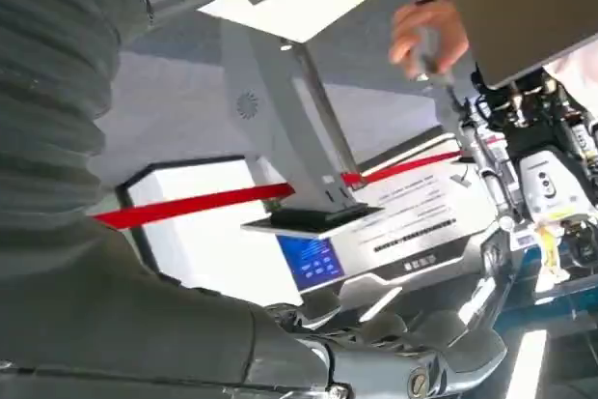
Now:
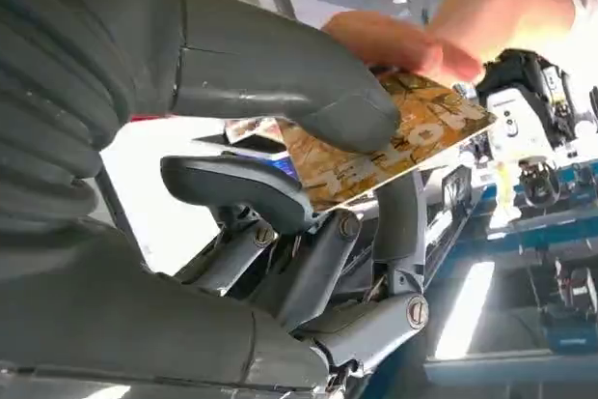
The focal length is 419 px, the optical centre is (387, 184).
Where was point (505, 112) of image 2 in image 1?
[540, 174]
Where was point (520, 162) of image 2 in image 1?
[562, 222]
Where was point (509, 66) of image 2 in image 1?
[538, 129]
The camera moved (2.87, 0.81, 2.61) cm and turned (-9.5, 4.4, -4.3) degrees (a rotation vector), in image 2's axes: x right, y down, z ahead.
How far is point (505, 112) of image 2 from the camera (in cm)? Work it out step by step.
In image 1: (540, 174)
Lens distortion: small
With the camera's turn undone = (540, 174) rotated by (9.5, -4.4, 4.3) degrees = (509, 115)
Parallax in x = 509 − 505 = 4 px, too small to triangulate
Depth by eye ≈ 196.3 cm
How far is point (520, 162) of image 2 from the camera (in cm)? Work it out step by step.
In image 1: (562, 222)
Lens distortion: small
With the camera's turn undone = (562, 222) rotated by (9.5, -4.4, 4.3) degrees = (524, 164)
Parallax in x = 524 − 520 = 4 px, too small to triangulate
Depth by eye ≈ 205.7 cm
